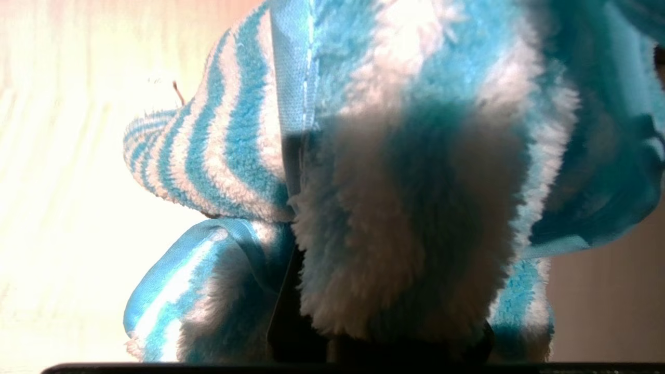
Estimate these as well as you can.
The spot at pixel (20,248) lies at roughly 19 centimetres from the camera.
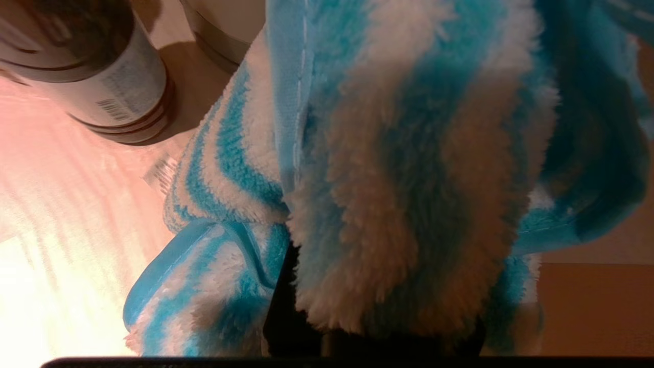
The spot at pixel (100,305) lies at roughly 22 centimetres from the camera.
